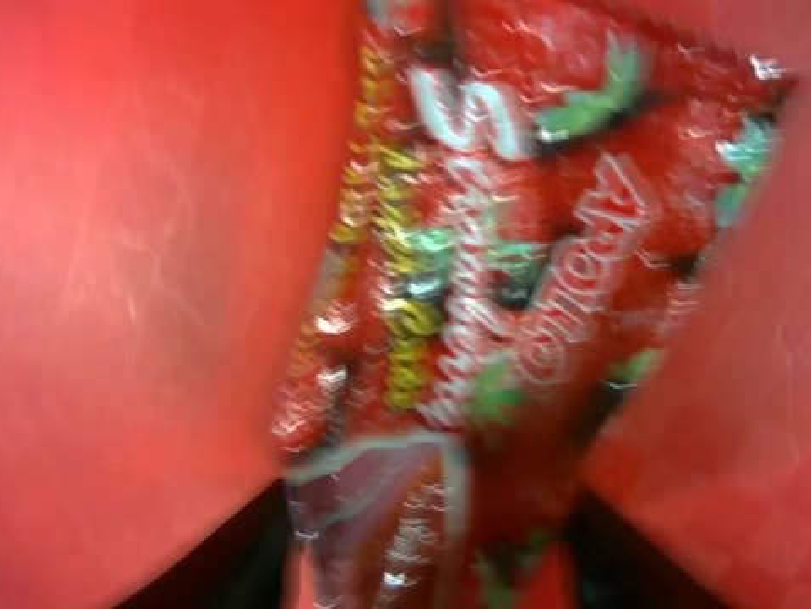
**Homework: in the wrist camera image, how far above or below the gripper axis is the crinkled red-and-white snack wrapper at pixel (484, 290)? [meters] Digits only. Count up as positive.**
0.040

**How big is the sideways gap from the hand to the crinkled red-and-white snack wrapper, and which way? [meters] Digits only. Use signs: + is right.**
0.008

